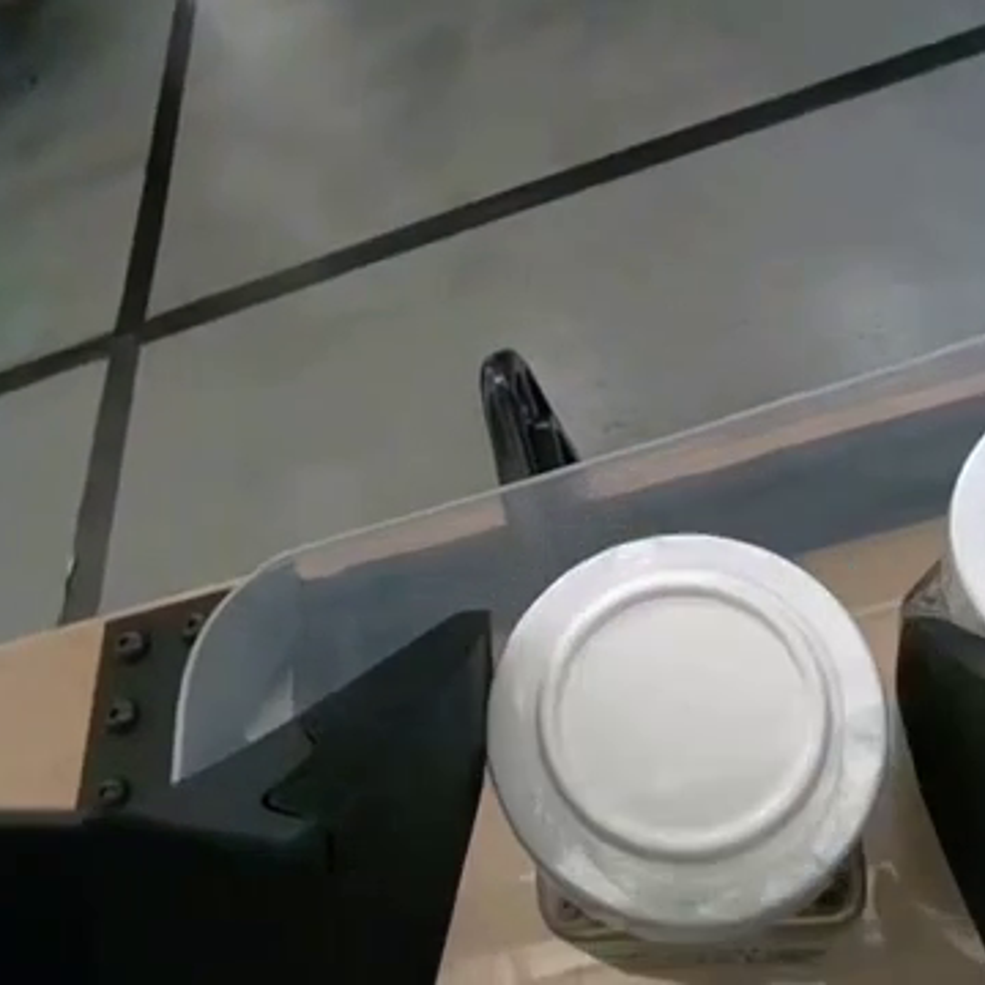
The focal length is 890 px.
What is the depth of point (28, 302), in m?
1.963
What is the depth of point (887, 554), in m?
0.224
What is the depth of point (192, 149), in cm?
208.8
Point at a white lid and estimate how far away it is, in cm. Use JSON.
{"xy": [685, 701], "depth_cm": 9.1}
